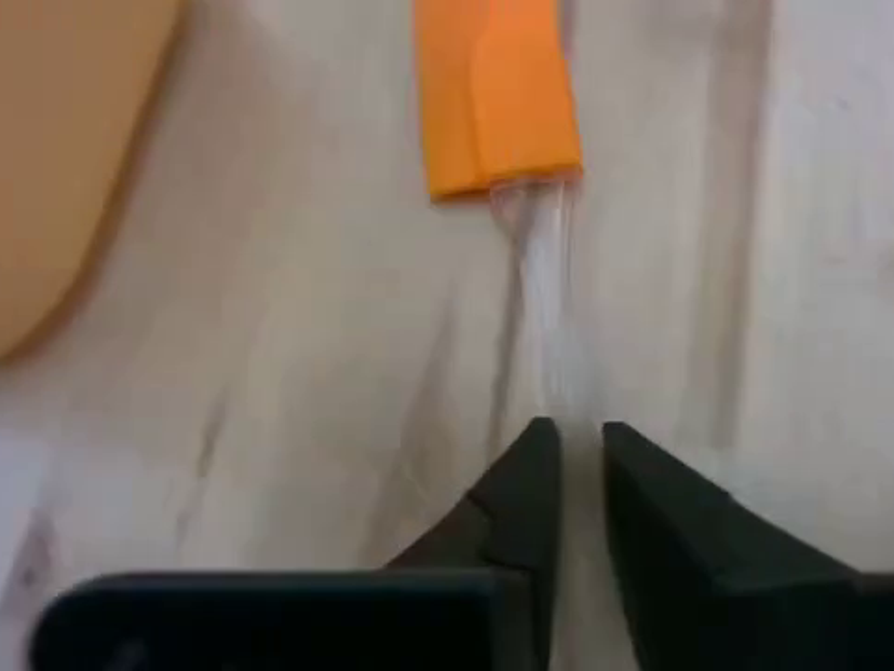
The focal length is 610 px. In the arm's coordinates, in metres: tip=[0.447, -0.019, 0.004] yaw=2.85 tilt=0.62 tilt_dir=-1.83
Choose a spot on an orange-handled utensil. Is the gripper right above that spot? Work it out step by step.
Orange-handled utensil: at (496, 103)
Spot straight below the gripper: (580, 443)
Offset right in the picture ≈ -0.015 m
Offset up in the picture ≈ 0.065 m
Picture right, in the arm's axes = (cos(yaw), sin(yaw)) = (cos(2.85), sin(2.85)) = (-0.958, 0.287)
Picture up, in the arm's axes = (-sin(yaw), cos(yaw)) = (-0.287, -0.958)
Move = offset right × picture right + offset up × picture up = -0.015 × (-0.958, 0.287) + 0.065 × (-0.287, -0.958) = (-0.004, -0.067) m
Target = tip + move = (0.447, -0.019) + (-0.004, -0.067) = (0.443, -0.086) m
Distance to move = √((-0.004)² + (-0.067)²) = 0.067 m
Lined up (within 0.02 m)? 0.067 ≥ 0.02, so no
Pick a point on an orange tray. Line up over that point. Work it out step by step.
Orange tray: at (17, 187)
Spot straight below the gripper: (580, 443)
Offset right in the picture ≈ -0.093 m
Offset up in the picture ≈ 0.040 m
Picture right, in the arm's axes = (cos(yaw), sin(yaw)) = (cos(2.85), sin(2.85)) = (-0.958, 0.287)
Picture up, in the arm's axes = (-sin(yaw), cos(yaw)) = (-0.287, -0.958)
Move = offset right × picture right + offset up × picture up = -0.093 × (-0.958, 0.287) + 0.040 × (-0.287, -0.958) = (0.078, -0.065) m
Target = tip + move = (0.447, -0.019) + (0.078, -0.065) = (0.525, -0.084) m
Distance to move = √(0.078² + (-0.065)²) = 0.102 m
Lined up before the move (within 0.02 m)? 0.102 ≥ 0.02, so no
